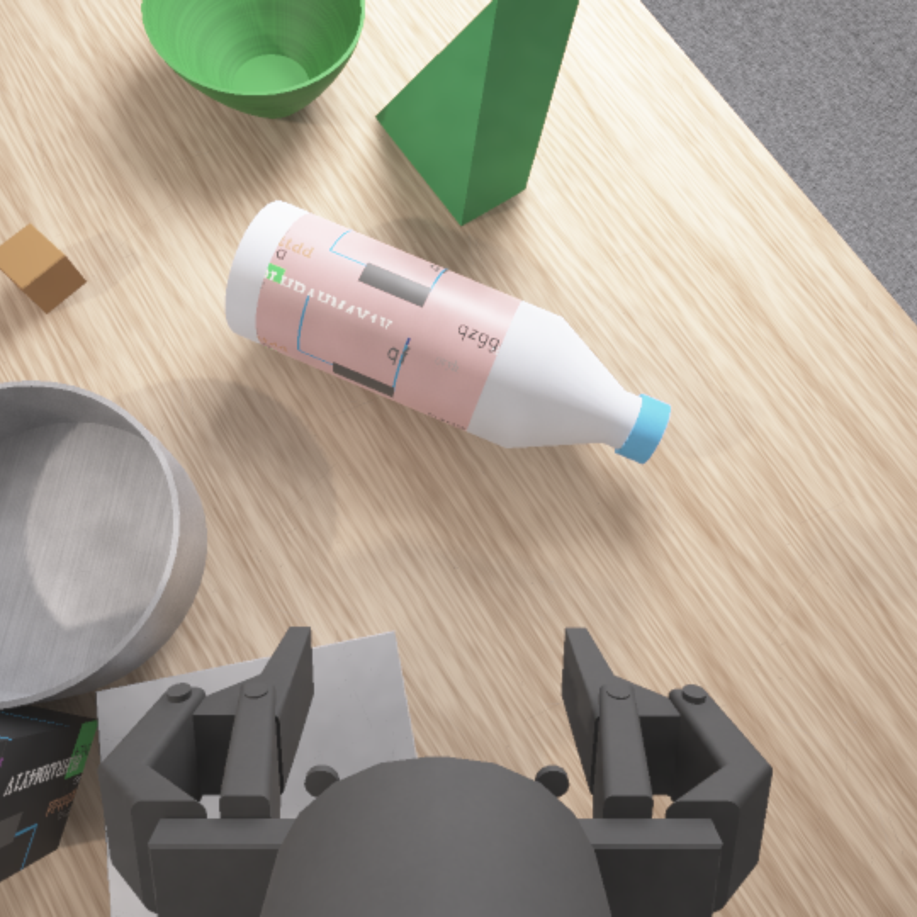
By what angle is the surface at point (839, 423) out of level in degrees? 0
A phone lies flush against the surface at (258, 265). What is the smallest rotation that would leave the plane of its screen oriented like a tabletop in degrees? 23
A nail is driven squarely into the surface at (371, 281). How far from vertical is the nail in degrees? 0
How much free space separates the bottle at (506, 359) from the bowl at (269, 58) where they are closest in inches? 2.2
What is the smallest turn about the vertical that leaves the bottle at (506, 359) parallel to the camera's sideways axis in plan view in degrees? 22
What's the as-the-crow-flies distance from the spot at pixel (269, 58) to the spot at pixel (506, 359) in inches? 9.9
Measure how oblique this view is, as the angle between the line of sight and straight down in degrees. 17
